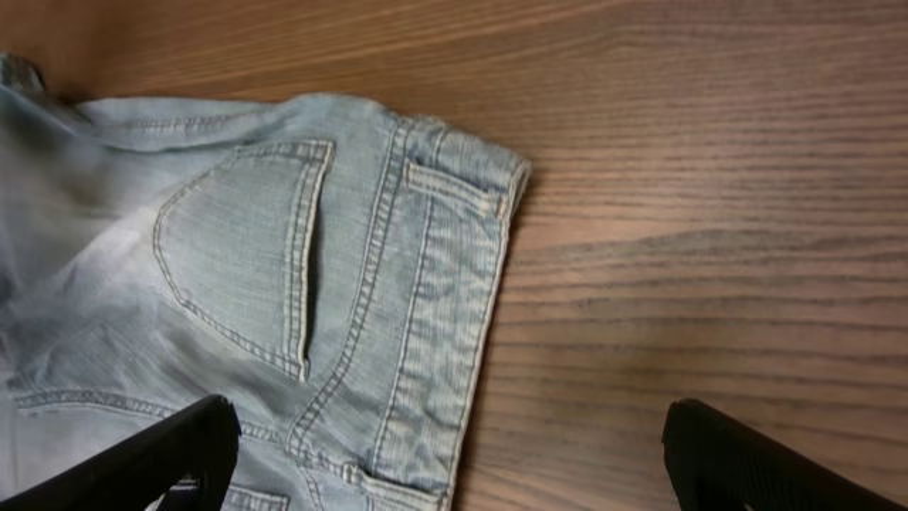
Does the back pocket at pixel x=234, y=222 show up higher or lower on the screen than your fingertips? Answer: Higher.
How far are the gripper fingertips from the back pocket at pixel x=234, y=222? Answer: Approx. 25.2 cm.
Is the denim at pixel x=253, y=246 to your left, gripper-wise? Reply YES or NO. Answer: YES.
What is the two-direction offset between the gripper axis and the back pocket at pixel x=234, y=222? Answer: Left: 14.1 cm; down: 3.4 cm.
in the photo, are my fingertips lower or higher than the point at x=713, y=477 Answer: Higher.
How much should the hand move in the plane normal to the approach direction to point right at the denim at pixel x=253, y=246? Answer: Left: 12.4 cm; down: 4.4 cm.
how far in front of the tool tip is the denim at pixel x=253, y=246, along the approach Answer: Approx. 19.1 cm.
